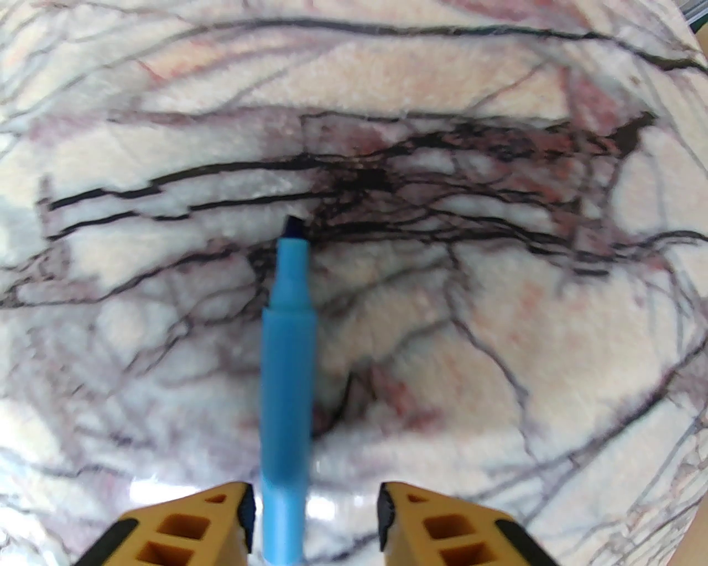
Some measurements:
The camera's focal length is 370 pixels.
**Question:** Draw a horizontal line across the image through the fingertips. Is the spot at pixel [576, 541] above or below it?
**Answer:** below

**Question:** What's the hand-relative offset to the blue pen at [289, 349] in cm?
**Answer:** left by 1.0 centimeters, up by 2.5 centimeters and forward by 2.2 centimeters

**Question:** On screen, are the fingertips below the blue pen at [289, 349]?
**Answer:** yes

